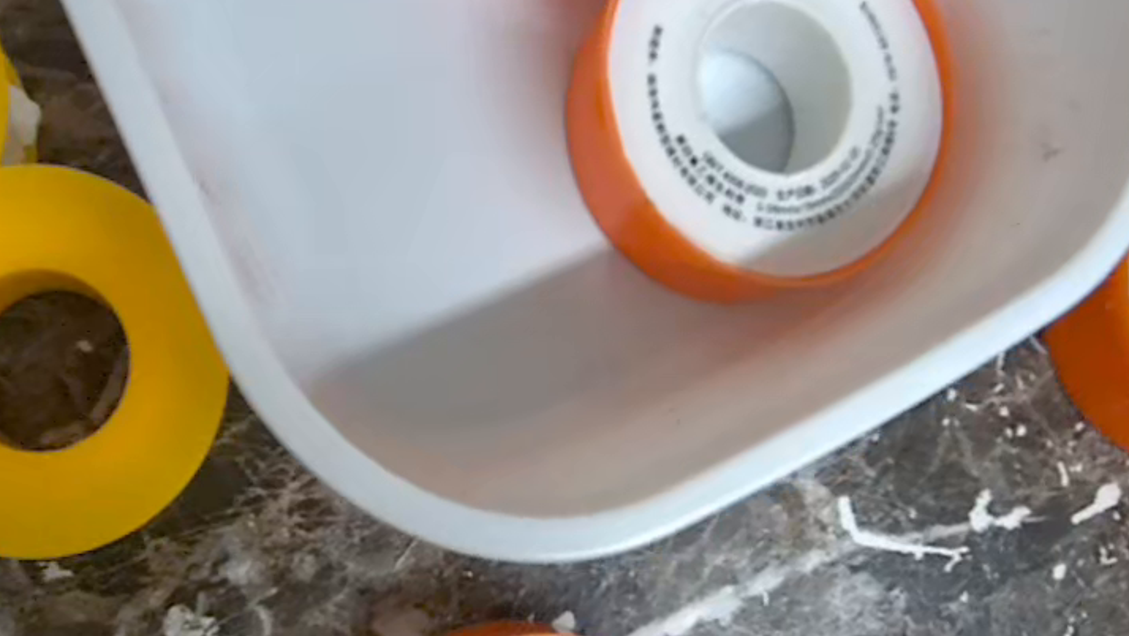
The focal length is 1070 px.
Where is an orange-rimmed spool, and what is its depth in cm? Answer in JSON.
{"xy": [756, 108], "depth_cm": 21.6}
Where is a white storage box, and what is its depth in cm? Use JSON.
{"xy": [324, 49], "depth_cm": 20.3}
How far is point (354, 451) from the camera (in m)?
0.14
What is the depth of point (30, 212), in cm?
16.7
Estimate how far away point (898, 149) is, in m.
0.20
